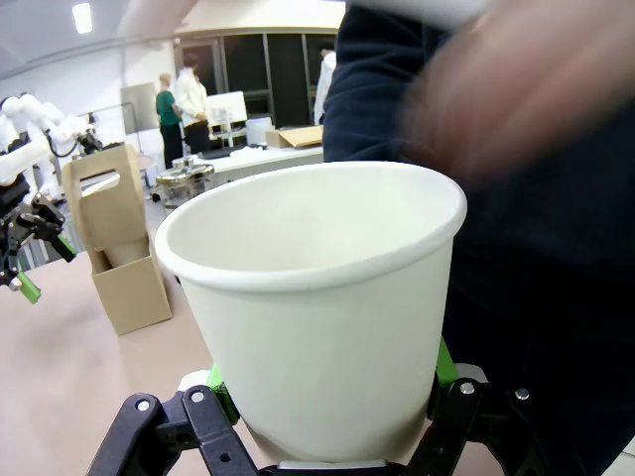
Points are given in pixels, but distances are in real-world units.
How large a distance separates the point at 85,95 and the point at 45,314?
6.036 m

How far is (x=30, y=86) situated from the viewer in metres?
4.065

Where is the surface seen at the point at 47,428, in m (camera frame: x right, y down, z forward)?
(-0.277, 0.187, 0.259)

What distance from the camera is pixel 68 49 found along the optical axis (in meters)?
4.125

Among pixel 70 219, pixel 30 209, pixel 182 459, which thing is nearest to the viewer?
pixel 182 459

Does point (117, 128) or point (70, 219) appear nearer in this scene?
point (70, 219)

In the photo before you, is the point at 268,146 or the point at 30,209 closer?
the point at 30,209

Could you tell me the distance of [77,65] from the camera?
447.0 centimetres

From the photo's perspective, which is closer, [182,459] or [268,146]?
[182,459]

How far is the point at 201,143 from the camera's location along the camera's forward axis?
152.86 inches

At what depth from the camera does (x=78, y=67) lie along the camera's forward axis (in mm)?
4496

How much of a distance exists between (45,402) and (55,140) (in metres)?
2.046

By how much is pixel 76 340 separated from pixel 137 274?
0.143 metres

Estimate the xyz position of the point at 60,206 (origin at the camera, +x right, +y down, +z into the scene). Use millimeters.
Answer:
(-1612, -248, 1847)

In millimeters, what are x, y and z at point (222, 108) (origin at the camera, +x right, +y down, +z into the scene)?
(-1312, -1904, 4635)

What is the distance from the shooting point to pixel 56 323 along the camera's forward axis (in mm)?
440

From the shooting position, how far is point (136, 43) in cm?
492.7

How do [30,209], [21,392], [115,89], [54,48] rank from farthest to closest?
1. [115,89]
2. [54,48]
3. [30,209]
4. [21,392]

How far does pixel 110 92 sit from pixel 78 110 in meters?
0.624

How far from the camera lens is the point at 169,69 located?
543.2 centimetres

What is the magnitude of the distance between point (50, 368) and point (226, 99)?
4922 mm

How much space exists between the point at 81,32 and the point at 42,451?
220.02 inches

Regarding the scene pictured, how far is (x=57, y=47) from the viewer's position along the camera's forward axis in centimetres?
380.7
